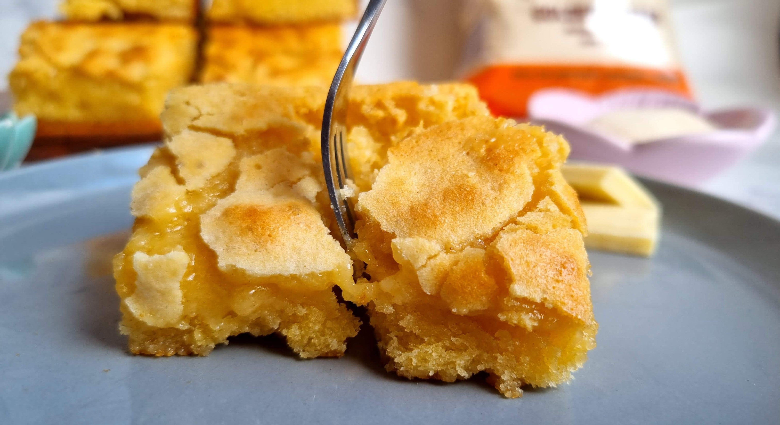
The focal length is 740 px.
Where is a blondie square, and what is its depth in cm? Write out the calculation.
Position in the image: (255, 214)
Opposite edges: (130, 348), (398, 83)
Apparent size = sqrt((398 - 130)^2 + (348 - 83)^2) = 377 px
True size: about 5.6 cm
Distance from the camera = focal length * true size / apparent size = 740 * 5.6 / 377 = 11.0 cm
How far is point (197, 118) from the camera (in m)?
0.125
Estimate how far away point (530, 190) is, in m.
0.111
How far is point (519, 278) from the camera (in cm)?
9.9
